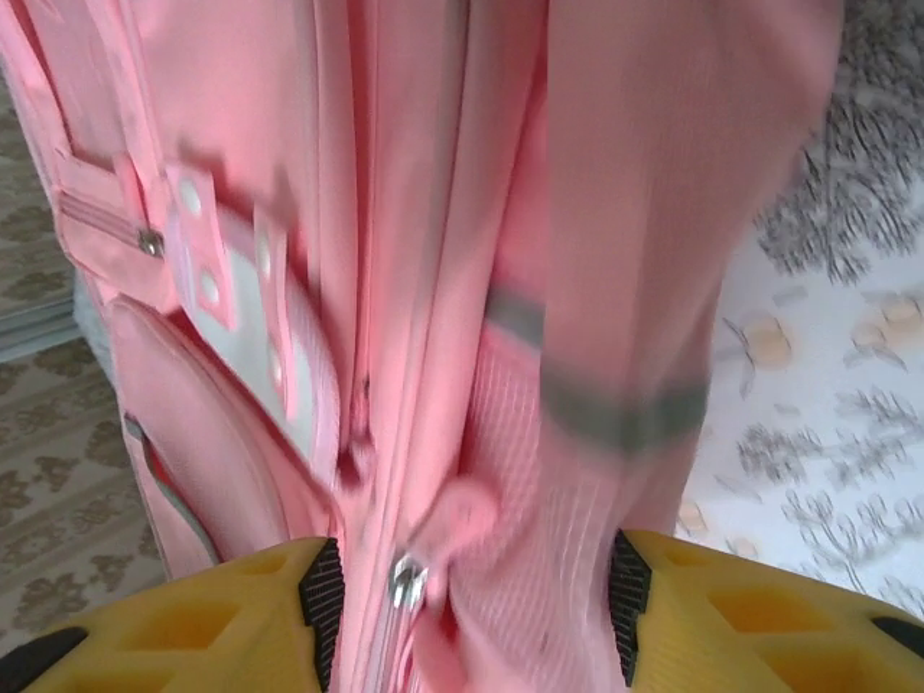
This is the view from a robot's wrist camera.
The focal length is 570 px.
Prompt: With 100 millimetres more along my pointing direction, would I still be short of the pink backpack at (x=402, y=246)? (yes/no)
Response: no

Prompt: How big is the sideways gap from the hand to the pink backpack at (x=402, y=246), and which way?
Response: My estimate is 1.5 centimetres left.

